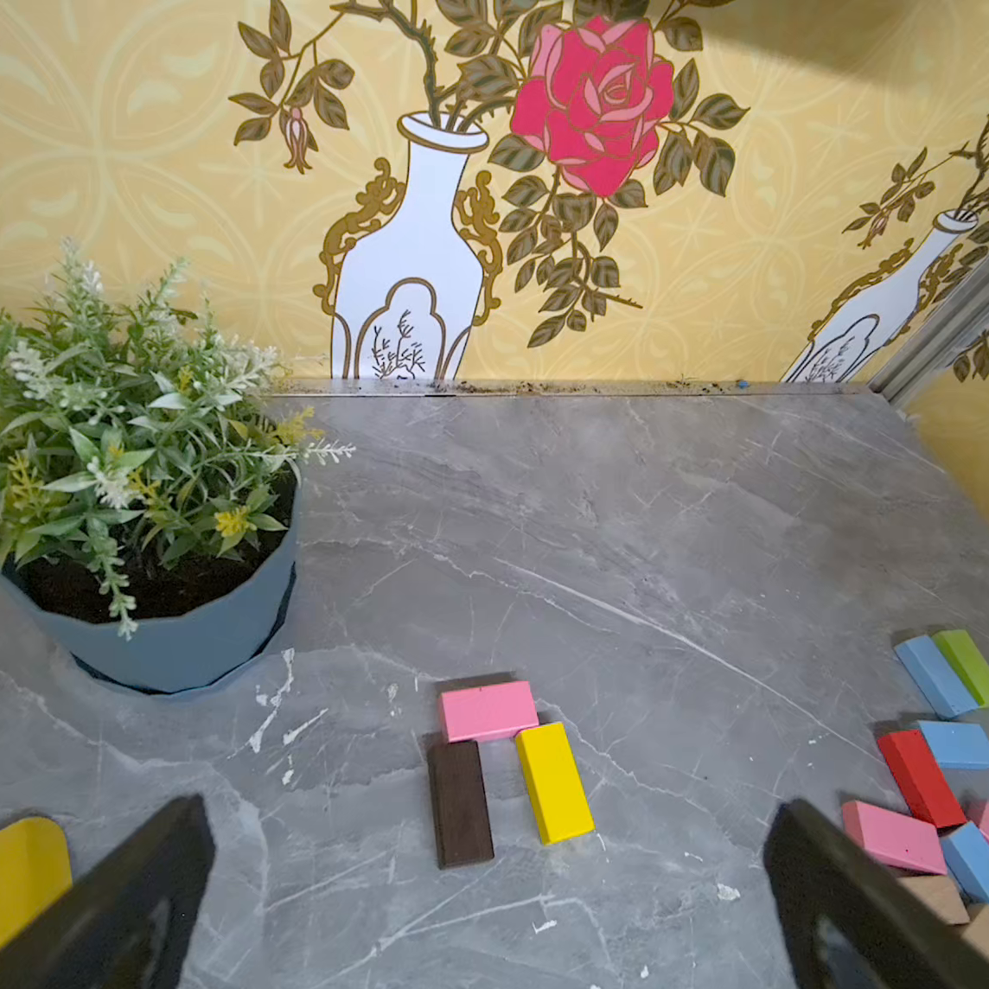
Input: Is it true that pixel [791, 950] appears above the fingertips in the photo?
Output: No.
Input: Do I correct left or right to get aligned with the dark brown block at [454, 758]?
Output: Left.
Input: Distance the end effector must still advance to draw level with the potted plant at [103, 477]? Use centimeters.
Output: 10.9cm.
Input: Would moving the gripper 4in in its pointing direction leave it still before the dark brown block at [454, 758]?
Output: Yes.
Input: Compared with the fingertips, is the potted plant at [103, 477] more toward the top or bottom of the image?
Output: Top.
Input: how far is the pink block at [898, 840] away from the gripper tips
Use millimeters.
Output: 428mm.
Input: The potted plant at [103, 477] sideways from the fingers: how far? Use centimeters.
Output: Left by 12.2cm.
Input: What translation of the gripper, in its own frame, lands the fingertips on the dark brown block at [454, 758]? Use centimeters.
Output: Left by 1.4cm / down by 19.5cm / forward by 18.0cm.
